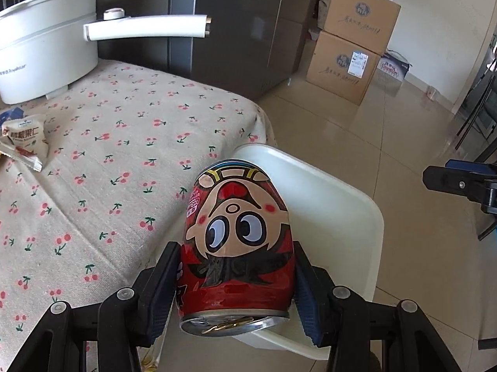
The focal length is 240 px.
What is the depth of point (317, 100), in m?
1.054
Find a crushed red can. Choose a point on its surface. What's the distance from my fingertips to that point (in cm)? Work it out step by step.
Where the fingertips would meet: pixel (234, 248), depth ≈ 13.1 cm
Crushed red can: pixel (236, 268), depth ≈ 8.6 cm
Ahead = object depth - fingertip depth = 8.6 - 13.1 = -4.5 cm
Right of the fingertips ≈ 0.1 cm
Down from the fingertips ≈ -0.4 cm
Total distance = sqrt(ahead^2 + right^2 + down^2) = sqrt((-4.5)^2 + 0.1^2 + (-0.4)^2) = 4.5 cm
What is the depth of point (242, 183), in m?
0.113
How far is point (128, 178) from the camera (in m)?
0.196
